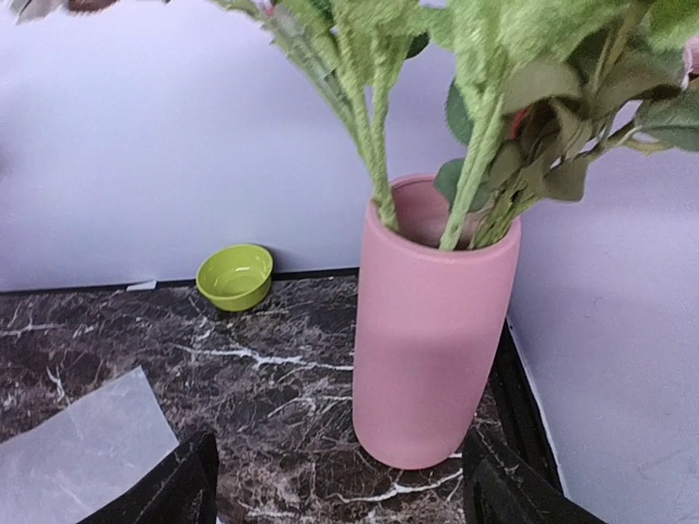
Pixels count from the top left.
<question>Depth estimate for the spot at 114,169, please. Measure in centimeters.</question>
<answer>45.8 cm</answer>
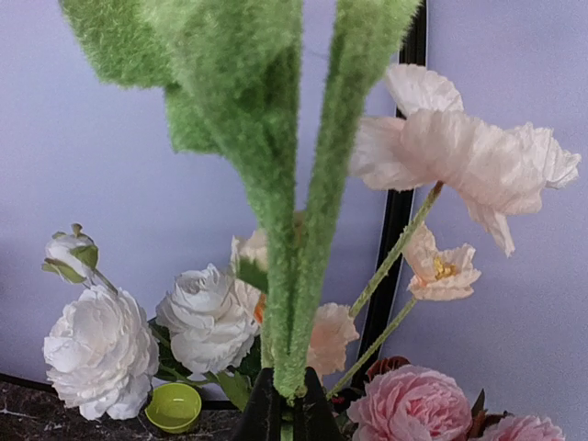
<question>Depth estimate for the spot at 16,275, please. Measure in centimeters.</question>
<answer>43.2 cm</answer>
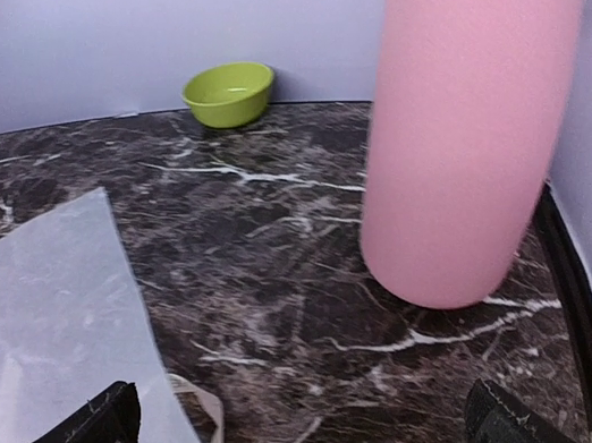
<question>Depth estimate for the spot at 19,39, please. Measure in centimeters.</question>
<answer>45.6 cm</answer>
